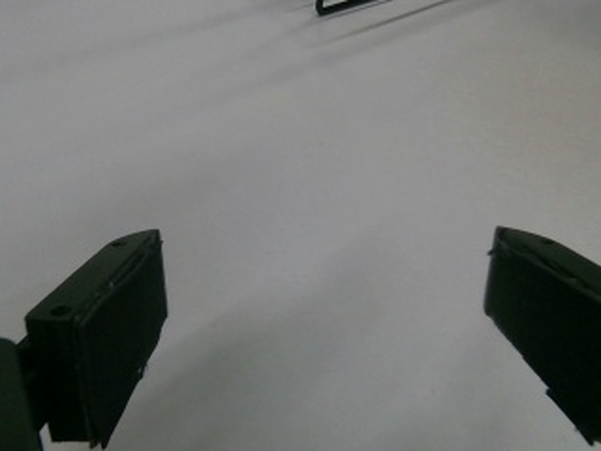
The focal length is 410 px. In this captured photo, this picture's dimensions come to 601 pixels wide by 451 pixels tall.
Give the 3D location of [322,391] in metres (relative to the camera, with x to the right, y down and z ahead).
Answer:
(0.006, 0.051, 0.124)

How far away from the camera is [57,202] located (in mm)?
150

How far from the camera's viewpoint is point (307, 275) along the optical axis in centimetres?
14.7

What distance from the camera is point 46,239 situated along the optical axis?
0.14m

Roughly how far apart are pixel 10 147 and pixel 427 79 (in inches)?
8.22

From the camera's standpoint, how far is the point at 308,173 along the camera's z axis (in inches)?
6.95

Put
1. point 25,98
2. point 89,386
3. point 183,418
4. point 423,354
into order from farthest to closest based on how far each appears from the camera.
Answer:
point 25,98
point 423,354
point 183,418
point 89,386

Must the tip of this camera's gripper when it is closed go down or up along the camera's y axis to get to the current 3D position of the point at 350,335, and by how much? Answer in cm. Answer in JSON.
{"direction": "down", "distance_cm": 2.9}

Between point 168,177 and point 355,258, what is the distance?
0.08 m

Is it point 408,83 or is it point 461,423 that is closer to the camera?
point 461,423

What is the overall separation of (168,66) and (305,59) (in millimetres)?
74

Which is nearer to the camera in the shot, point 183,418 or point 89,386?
point 89,386

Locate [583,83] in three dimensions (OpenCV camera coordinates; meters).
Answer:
(0.171, -0.086, 0.253)

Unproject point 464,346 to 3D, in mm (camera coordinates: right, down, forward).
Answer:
(55, 41, 140)

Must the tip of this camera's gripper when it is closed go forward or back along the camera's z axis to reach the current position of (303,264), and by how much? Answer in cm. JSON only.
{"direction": "forward", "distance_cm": 3.6}

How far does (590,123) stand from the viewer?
229 millimetres

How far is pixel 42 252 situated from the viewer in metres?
0.14

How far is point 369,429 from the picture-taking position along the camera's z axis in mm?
120

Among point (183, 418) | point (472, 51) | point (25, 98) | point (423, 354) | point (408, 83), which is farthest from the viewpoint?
point (472, 51)

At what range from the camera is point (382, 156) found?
18.9cm

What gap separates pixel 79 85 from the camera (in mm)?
189

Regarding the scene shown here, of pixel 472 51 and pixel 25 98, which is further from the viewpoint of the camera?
pixel 472 51

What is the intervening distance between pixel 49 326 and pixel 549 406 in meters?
0.14

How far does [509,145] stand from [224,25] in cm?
17.0

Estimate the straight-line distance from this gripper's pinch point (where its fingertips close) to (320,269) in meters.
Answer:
0.04

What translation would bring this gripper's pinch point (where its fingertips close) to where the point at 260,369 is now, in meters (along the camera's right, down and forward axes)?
(-0.017, 0.037, 0.011)

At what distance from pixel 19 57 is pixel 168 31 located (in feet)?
0.25
